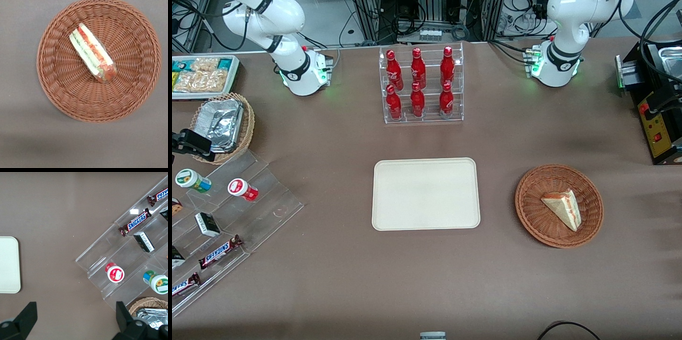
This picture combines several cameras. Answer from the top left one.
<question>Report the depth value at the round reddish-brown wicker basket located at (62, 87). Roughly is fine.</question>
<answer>approx. 25 inches</answer>
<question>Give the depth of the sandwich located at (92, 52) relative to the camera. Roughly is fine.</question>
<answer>approx. 21 inches</answer>
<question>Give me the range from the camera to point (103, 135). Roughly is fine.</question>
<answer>approx. 26 inches</answer>
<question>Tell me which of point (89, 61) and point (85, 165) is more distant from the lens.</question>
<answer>point (85, 165)</answer>
